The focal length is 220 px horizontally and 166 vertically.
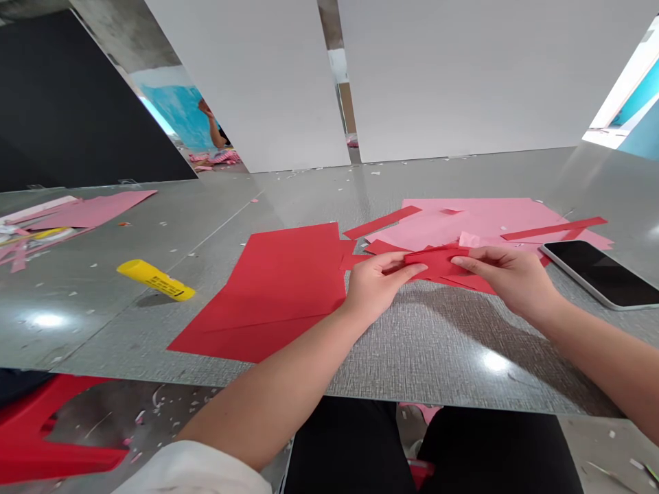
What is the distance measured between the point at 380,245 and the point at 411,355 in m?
0.25

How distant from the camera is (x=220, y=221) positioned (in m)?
0.66

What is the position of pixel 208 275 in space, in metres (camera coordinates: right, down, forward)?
(-0.225, 0.073, 0.456)

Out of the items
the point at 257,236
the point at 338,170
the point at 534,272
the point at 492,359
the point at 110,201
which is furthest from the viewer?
the point at 110,201

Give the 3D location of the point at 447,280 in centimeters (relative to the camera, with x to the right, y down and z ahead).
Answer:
(18.3, 7.0, 30.7)

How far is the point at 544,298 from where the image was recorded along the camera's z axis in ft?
0.55

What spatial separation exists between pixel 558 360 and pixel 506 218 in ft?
1.13

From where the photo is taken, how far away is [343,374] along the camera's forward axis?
9.58 inches

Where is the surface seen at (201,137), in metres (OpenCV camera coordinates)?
(-2.491, -2.904, 4.825)

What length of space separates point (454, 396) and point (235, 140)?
111.3cm

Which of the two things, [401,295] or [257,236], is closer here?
[401,295]

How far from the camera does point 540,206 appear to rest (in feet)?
1.34

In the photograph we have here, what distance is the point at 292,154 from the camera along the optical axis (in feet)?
2.90

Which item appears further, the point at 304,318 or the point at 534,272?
the point at 304,318

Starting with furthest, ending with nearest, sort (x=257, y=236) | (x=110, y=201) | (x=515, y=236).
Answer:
(x=110, y=201), (x=257, y=236), (x=515, y=236)

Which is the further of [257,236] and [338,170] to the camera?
[338,170]

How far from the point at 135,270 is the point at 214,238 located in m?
0.23

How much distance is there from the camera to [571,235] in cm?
32.8

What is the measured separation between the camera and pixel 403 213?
0.50 m

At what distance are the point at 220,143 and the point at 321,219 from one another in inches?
60.73

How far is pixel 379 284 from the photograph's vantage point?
22.7 centimetres

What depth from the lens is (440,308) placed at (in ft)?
0.91

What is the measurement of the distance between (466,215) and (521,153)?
594mm
